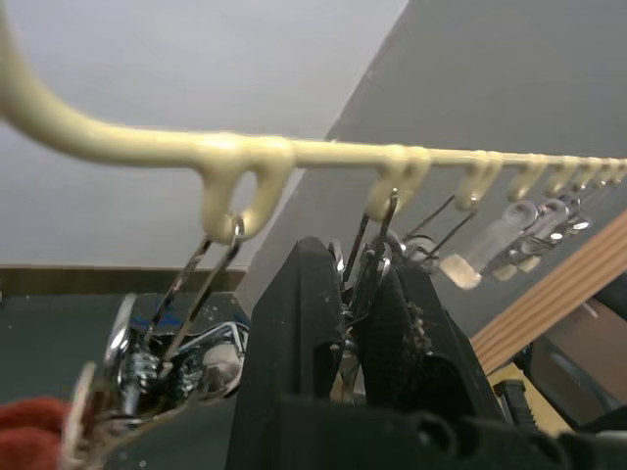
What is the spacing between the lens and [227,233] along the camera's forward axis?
87 mm

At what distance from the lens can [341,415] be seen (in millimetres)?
50

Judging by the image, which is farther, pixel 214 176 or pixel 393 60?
pixel 393 60

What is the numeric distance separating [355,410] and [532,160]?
0.442ft

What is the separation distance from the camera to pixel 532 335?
469 mm

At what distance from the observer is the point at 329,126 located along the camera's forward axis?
39.84 inches

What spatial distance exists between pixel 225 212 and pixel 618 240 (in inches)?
17.85

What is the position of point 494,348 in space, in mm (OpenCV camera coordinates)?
(239, 151, 500)

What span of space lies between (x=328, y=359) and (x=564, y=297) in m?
0.472

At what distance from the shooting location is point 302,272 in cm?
7.9

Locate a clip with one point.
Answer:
(364,257)

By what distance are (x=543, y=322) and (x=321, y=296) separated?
0.482m

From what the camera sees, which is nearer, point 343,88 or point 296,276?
point 296,276

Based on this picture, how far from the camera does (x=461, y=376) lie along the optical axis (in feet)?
0.207

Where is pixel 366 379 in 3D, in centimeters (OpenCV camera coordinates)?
(1.1, 3.0, 7.9)

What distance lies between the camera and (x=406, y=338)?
6.9cm

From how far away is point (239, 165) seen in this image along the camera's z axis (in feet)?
0.255

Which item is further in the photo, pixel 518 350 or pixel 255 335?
pixel 518 350
